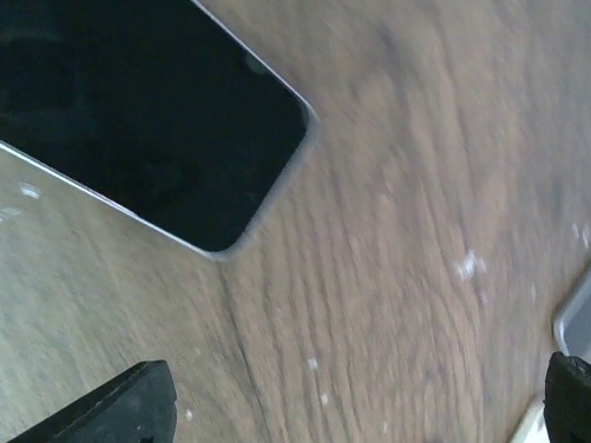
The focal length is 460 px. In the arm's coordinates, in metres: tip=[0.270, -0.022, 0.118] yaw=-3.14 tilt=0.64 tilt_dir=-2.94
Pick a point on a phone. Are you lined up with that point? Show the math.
Phone: pixel (111, 81)
Spot straight below the gripper: (200, 245)
Gap right in the image ≈ -0.021 m
Gap up in the image ≈ 0.060 m
Image right, in the arm's axes = (cos(yaw), sin(yaw)) = (cos(-3.14), sin(-3.14)) = (-1.000, -0.002)
Image up, in the arm's axes = (-sin(yaw), cos(yaw)) = (0.002, -1.000)
Move = gap right * image right + gap up * image up = -0.021 * (-1.000, -0.002) + 0.060 * (0.002, -1.000) = (0.021, -0.060) m
Goal = tip + move = (0.270, -0.022) + (0.021, -0.060) = (0.291, -0.082) m
Distance to move = sqrt(0.021^2 + (-0.060)^2) = 0.064 m
Lined up (within 0.02 m)? 0.064 >= 0.02, so no
